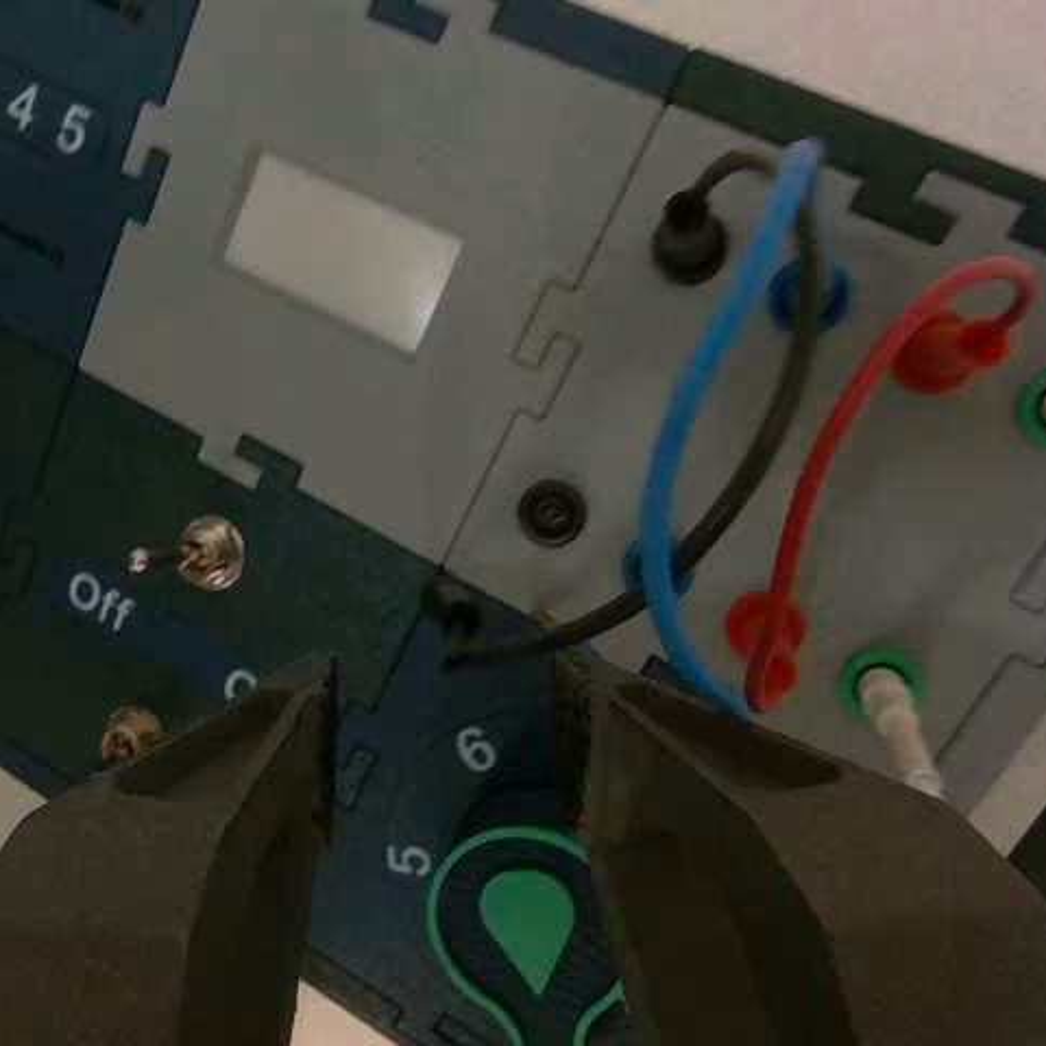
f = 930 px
Quick check: width of the vacant black socket @ (552, 513)? Answer in cm. Leave out the unit.
1.4
How far is the vacant black socket @ (552, 513) from me, looking through this camera? Answer in cm. Leave out the unit.
18.8
